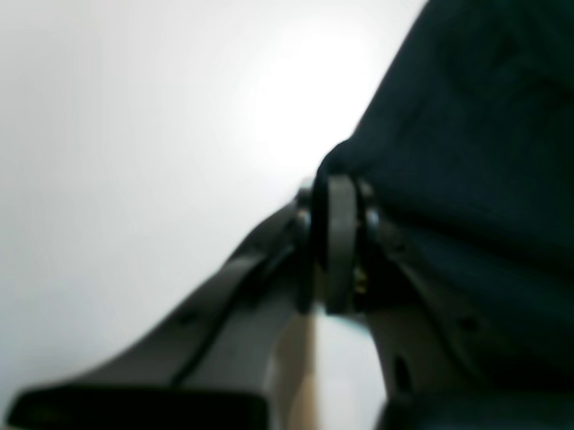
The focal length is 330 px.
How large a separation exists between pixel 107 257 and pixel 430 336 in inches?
4.66

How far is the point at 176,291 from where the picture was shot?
131 mm

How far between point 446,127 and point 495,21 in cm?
6.7

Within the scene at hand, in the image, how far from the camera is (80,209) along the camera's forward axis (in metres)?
0.13

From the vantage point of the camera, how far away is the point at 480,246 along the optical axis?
0.14 meters

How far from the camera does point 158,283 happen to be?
0.13 m

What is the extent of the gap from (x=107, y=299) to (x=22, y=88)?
0.09 meters

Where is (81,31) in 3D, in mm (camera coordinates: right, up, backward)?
(-81, 73, -140)

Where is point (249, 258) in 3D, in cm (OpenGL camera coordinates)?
(-0.9, -1.1, -8.3)

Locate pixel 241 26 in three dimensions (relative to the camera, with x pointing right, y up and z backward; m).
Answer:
(-0.019, 0.083, -0.147)

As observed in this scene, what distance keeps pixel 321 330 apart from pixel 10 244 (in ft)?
0.39

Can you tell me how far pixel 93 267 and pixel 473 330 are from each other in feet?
0.42

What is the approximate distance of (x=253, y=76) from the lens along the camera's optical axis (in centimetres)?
14.4

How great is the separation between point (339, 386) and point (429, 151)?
4.36 inches

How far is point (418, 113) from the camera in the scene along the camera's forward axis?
14.6 cm

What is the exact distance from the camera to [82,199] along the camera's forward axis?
0.13 m

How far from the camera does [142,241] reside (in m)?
0.13

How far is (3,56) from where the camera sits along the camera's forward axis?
13.5cm
